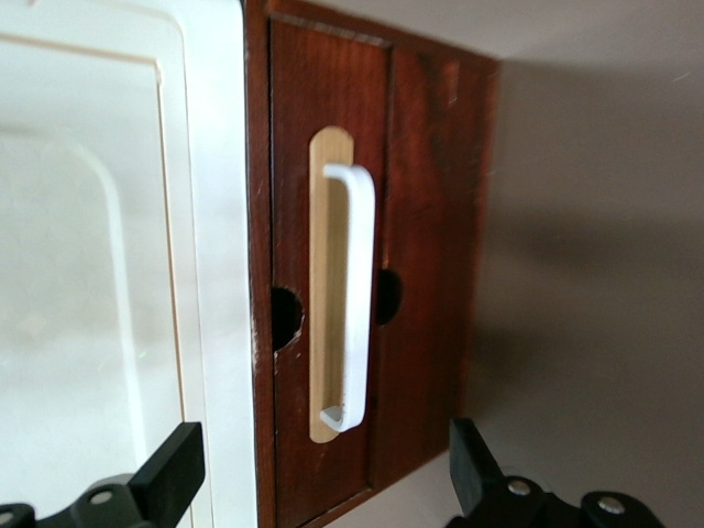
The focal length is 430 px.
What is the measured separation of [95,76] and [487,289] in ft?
1.00

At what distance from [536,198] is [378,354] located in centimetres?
16.5

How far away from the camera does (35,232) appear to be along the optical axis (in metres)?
0.18

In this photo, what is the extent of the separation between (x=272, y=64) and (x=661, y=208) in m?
0.24

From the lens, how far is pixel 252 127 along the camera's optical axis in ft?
0.72

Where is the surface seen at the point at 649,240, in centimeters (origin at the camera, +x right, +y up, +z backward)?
(18.3, 1.8, -26.4)

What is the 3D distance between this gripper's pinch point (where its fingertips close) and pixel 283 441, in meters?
0.14

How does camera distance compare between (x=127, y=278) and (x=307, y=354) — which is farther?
(x=307, y=354)

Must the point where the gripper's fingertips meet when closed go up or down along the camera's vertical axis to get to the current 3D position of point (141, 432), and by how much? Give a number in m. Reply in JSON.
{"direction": "down", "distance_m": 0.034}

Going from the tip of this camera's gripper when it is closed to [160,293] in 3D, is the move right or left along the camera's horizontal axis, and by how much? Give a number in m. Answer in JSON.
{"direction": "left", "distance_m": 0.086}

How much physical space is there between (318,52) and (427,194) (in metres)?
0.12

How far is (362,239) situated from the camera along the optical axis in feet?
0.79

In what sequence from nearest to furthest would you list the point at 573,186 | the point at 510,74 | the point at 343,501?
the point at 573,186 → the point at 510,74 → the point at 343,501

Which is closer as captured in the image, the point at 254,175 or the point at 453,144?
the point at 254,175

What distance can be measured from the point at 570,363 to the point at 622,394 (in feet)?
0.12

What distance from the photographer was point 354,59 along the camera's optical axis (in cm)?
24.7

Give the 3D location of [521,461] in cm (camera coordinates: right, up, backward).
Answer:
(14.2, -16.3, -36.1)

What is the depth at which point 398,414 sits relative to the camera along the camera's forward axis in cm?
35.1

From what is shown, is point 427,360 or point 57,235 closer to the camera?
point 57,235

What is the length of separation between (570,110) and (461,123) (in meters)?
0.07

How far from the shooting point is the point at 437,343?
1.175 ft

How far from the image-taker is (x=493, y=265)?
1.164ft

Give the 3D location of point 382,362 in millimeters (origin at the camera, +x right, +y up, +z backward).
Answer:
(20, -70, -321)

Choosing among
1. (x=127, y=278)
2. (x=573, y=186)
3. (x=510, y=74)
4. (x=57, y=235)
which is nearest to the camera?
(x=57, y=235)

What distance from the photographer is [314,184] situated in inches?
9.71

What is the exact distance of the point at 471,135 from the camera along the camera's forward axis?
1.059 feet

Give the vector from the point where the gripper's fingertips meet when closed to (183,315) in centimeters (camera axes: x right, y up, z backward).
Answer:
(-7.8, 2.9, -5.9)
